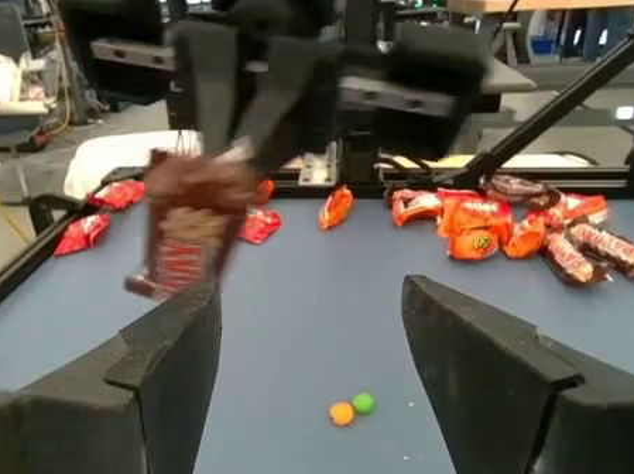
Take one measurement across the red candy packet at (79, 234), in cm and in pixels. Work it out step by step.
Real size: about 6.8 cm
Opposite edges: (56, 247), (109, 220)
Size in pixels = sqrt((109 - 56)^2 + (247 - 220)^2) = 59 px
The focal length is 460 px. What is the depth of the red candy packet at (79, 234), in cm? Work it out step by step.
Distance = focal length * real size / size in pixels = 460 * 6.8 / 59 = 53.0 cm
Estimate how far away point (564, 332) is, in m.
0.372
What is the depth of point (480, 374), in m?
0.073
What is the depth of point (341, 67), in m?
0.201
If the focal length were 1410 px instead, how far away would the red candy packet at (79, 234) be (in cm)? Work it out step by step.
Distance = focal length * real size / size in pixels = 1410 * 6.8 / 59 = 162.5 cm
